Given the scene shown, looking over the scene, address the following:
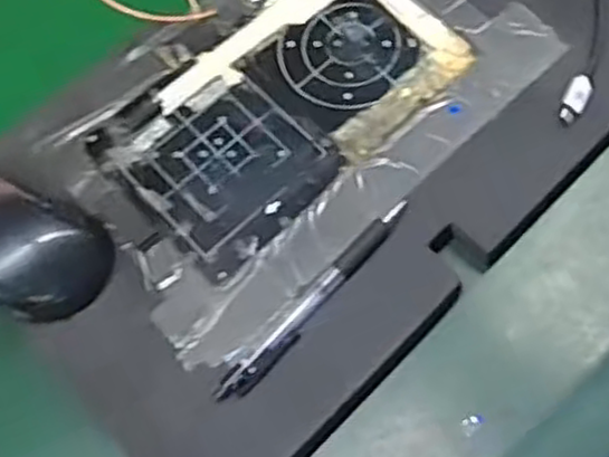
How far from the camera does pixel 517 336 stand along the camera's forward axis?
445 mm

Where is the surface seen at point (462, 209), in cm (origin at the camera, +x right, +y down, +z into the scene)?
(9.0, -1.1, 45.1)

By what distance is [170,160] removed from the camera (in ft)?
1.622

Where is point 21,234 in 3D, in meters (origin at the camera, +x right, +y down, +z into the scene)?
(-0.145, 0.001, 0.466)

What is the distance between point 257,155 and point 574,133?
189 millimetres

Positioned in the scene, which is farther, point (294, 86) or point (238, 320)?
point (294, 86)

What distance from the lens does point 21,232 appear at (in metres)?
0.467

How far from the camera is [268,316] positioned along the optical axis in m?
0.447

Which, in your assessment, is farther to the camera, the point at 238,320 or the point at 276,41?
the point at 276,41

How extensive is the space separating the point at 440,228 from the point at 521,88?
102 mm

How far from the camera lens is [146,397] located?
1.467 feet

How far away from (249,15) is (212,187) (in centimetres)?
11.9

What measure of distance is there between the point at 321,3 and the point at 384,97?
8.0 centimetres

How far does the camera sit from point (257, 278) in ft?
1.504

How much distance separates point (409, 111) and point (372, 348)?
144mm

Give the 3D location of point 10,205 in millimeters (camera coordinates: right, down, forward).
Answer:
(-153, -14, 470)

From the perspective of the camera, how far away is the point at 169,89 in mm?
511

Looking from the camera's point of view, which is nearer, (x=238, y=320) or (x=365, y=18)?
(x=238, y=320)

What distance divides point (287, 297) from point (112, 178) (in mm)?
129

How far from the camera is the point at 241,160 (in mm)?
487

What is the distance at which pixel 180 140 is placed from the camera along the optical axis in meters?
0.498
